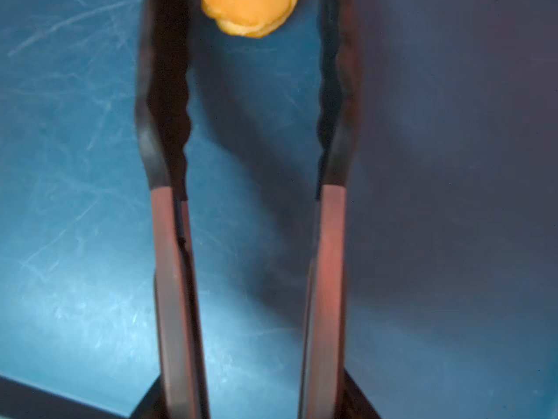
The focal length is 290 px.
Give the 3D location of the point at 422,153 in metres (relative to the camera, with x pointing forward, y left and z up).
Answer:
(0.144, -0.066, 0.024)

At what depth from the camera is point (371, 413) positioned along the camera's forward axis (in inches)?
2.91

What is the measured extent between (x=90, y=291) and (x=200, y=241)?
2.19 inches

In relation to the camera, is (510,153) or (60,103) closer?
(60,103)

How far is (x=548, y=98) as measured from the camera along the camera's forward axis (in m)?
0.151

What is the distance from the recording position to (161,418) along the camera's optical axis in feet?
0.242

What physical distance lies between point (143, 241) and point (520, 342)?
188mm

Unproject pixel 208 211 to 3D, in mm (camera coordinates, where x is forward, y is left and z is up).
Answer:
(134, 33, -1)

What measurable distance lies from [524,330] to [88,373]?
0.212 m

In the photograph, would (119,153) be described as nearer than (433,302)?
Yes

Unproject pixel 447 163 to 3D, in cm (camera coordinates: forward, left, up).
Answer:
(14.6, -7.8, 2.0)

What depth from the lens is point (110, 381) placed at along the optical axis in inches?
5.27

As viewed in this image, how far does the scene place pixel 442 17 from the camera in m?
0.143

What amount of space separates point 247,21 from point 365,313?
0.430 feet

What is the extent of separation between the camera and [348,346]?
0.145 m

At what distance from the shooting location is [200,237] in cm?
13.4

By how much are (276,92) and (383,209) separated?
0.233 ft

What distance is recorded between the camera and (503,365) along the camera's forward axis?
0.155 meters

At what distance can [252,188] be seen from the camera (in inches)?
5.33

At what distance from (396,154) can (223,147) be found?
0.080 metres
